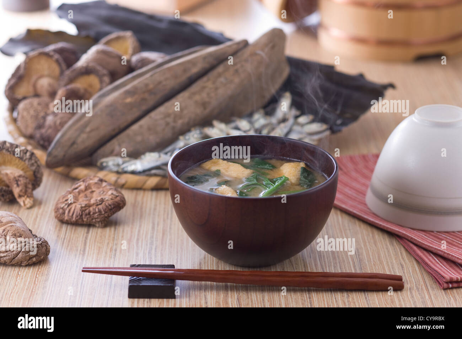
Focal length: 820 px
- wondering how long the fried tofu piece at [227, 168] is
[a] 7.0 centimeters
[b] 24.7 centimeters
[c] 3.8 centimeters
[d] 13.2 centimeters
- c
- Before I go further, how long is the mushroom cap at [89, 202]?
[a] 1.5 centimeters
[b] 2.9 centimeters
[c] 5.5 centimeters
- c
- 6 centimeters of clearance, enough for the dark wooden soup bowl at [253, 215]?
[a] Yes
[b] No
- b
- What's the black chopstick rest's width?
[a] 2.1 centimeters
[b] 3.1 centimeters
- b
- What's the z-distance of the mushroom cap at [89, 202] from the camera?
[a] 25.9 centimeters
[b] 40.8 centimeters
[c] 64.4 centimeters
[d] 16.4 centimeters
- c
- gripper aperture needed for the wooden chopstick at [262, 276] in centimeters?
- 0.8 centimeters
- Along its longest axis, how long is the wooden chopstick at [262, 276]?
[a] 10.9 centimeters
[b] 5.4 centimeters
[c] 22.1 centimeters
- c
